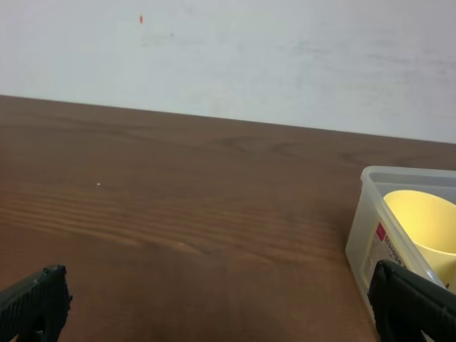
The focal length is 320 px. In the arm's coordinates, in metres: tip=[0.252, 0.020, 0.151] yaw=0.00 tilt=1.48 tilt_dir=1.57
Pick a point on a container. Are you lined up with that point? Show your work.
Container: pixel (379, 240)
Going straight down, the gripper lands: below the picture
Error right in the picture ≈ 0.140 m
Error up in the picture ≈ 0.120 m
Picture right, in the arm's axes = (cos(yaw), sin(yaw)) = (cos(0.00), sin(0.00)) = (1.000, 0.000)
Picture up, in the arm's axes = (-sin(yaw), cos(yaw)) = (0.000, 1.000)
Move = error right · picture right + error up · picture up = 0.140 · (1.000, 0.000) + 0.120 · (0.000, 1.000) = (0.140, 0.120) m
Goal = tip + move = (0.252, 0.020) + (0.140, 0.120) = (0.392, 0.140) m
Distance to move = √(0.140² + 0.120²) = 0.184 m
Lined up (within 0.02 m)? 0.184 ≥ 0.02, so no
